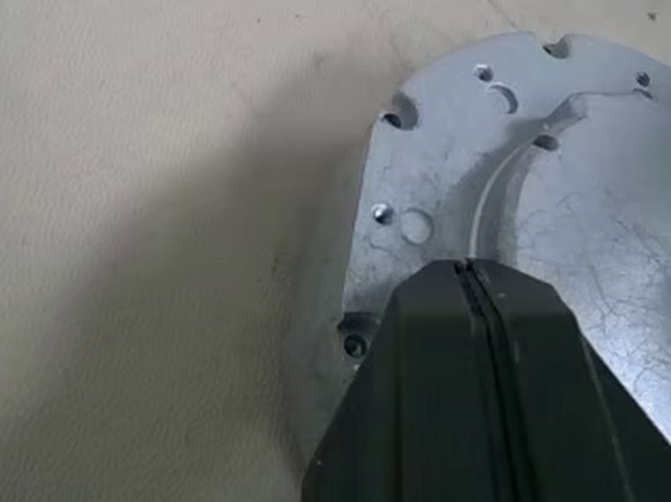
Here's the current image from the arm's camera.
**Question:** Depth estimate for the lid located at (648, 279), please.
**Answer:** 11.1 cm.

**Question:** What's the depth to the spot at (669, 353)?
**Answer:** 10.8 cm.

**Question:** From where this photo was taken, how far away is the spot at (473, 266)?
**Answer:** 9.8 cm.

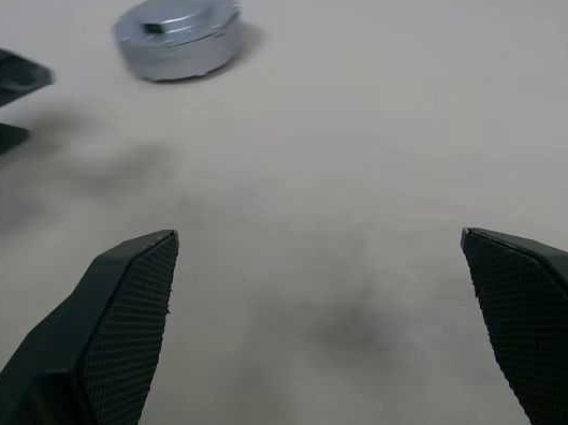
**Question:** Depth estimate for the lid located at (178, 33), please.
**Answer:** 27.0 cm.

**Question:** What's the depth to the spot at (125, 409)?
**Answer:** 6.9 cm.

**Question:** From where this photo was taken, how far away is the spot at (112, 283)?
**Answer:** 7.0 cm.

